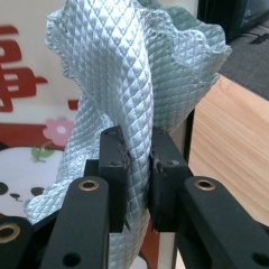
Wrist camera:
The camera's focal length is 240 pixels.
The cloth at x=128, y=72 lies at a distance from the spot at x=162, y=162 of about 3.0 cm.
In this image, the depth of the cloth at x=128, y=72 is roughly 7.7 cm.
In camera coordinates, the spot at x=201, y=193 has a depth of 6.9 cm.
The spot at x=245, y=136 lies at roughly 31.7 cm from the camera.
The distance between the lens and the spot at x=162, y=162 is 7.7 cm.
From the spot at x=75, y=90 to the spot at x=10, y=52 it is 3.7 cm.
